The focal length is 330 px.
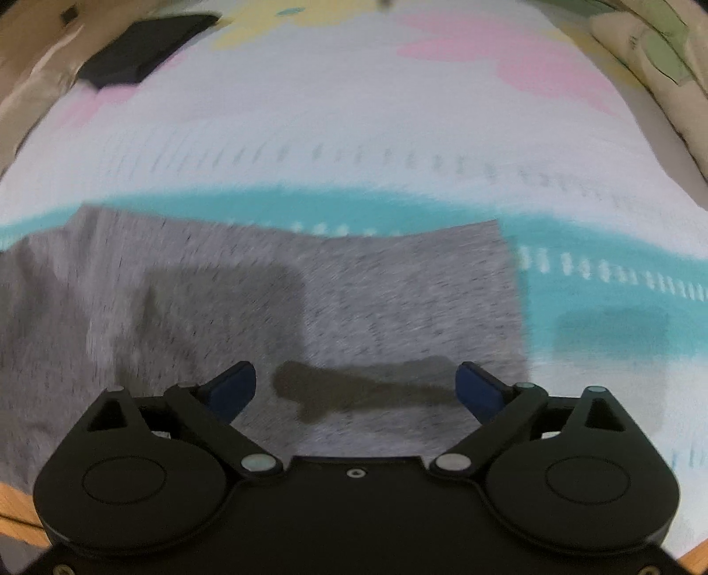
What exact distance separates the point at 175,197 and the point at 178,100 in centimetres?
17.7

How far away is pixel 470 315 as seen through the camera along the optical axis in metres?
0.163

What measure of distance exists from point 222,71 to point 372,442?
429mm

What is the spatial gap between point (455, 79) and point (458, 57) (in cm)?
6.1

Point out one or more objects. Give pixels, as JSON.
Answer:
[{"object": "gray pants", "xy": [310, 288]}]

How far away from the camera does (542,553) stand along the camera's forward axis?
34mm

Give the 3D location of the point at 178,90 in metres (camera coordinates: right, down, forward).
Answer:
(-0.230, -0.261, 0.309)

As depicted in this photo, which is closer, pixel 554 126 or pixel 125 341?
pixel 125 341

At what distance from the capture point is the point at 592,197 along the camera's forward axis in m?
0.220

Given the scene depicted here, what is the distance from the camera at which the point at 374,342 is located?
16.3 cm

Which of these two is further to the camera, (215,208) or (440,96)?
(440,96)

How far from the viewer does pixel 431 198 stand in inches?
8.64

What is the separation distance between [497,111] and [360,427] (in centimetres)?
29.3

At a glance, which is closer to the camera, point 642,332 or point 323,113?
point 642,332

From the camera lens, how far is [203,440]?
6.4cm

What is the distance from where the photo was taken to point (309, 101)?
0.891 ft

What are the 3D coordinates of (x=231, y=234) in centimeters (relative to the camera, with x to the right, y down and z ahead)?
(-7.7, -3.8, 18.4)

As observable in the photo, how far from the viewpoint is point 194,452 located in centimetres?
5.7
